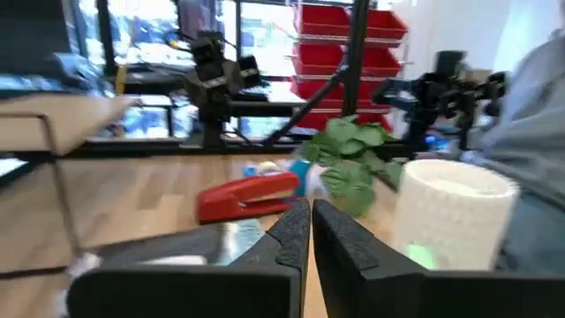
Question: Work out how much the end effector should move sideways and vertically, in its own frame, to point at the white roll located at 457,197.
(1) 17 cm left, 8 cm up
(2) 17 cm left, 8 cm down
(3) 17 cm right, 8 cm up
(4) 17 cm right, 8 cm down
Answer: 4

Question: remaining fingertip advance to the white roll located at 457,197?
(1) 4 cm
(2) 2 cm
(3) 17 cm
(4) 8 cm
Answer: 3

